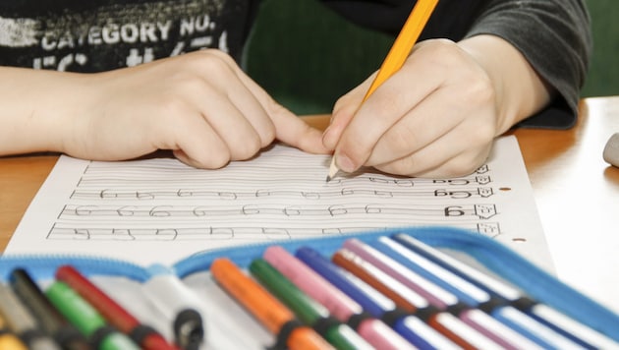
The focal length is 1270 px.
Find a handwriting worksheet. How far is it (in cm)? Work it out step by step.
Location: (264, 204)
Endpoints: (25, 215), (532, 200)
Apparent span = sqrt((532 - 25)^2 + (215 - 200)^2) = 507 px
Real span: about 21.2 cm
Distance = focal length * real span / apparent span = 1270 * 21.2 / 507 = 53.1 cm
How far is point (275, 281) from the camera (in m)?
0.436
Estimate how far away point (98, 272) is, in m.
0.450
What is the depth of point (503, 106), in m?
0.597
